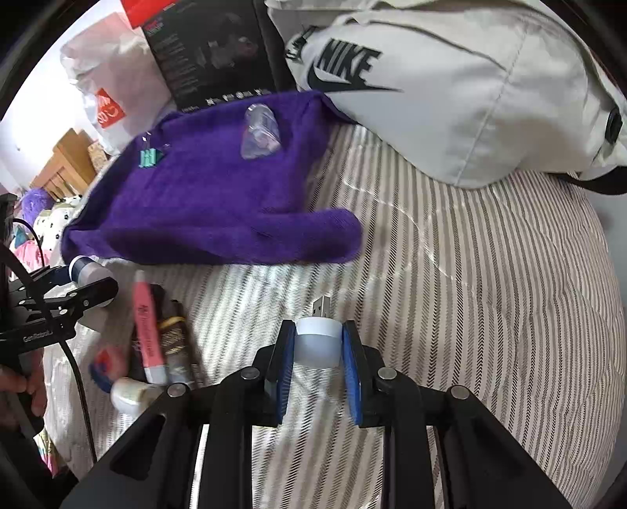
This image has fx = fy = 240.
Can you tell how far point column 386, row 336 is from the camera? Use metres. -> 0.131 meters
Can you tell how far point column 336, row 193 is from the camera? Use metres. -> 0.187 meters
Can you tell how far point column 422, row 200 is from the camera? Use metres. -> 0.174 meters
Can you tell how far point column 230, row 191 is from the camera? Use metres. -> 0.201 meters
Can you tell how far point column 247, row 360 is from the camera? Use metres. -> 0.135 meters
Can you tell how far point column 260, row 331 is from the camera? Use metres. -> 0.142 meters
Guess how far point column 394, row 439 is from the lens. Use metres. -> 0.050 meters
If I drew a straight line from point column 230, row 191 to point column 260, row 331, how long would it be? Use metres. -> 0.130 meters
